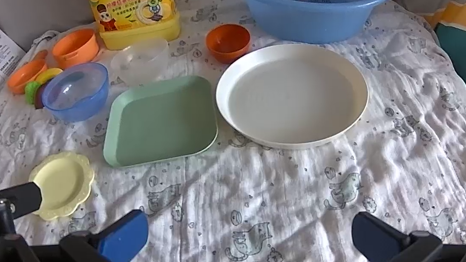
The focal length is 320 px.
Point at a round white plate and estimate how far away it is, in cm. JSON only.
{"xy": [292, 95], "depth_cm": 40.5}
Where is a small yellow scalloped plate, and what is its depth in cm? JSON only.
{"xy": [63, 185], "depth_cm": 33.7}
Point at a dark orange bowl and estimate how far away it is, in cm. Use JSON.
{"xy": [228, 41], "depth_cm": 47.5}
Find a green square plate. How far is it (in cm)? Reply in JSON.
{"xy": [161, 120], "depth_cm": 39.8}
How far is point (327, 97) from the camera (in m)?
0.40
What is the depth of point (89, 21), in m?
0.64
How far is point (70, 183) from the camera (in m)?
0.34
